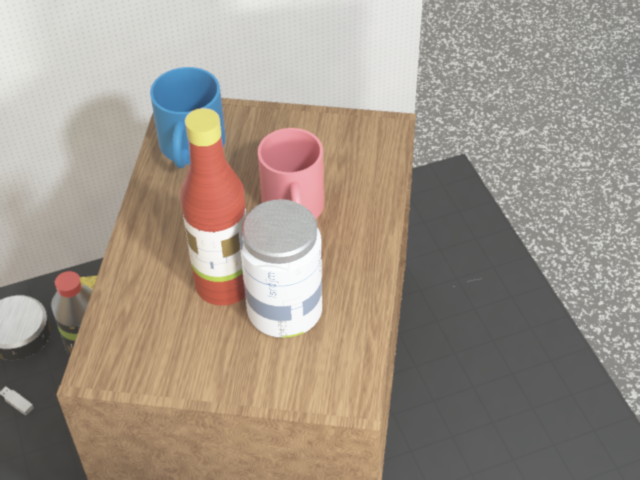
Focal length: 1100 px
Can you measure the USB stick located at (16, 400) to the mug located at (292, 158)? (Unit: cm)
Roughly 48.9 cm

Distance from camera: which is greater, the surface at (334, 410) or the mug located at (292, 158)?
The mug located at (292, 158)

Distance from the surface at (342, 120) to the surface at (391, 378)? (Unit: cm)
Roughly 33.6 cm

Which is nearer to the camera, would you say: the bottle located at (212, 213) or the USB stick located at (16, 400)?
The bottle

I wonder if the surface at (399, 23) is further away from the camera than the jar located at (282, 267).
Yes

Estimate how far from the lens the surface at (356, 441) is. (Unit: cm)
Roughly 104.2 cm

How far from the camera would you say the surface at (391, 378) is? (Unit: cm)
Roughly 138.5 cm

